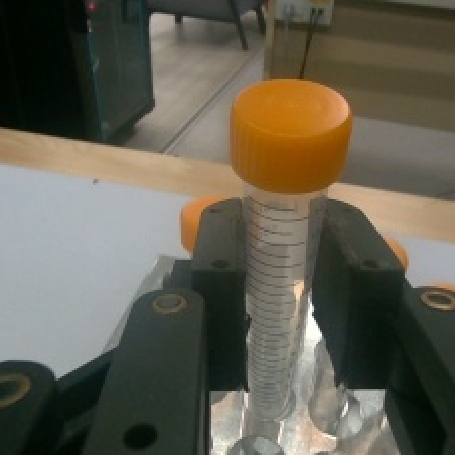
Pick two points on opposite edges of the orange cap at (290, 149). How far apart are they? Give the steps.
Real size ~ 1.9 cm
Edges: (290, 79), (290, 192)
Size in the image = 192 - 79 = 113 px
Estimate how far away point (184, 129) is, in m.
2.054
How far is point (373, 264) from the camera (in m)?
0.079
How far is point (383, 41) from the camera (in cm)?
126.2
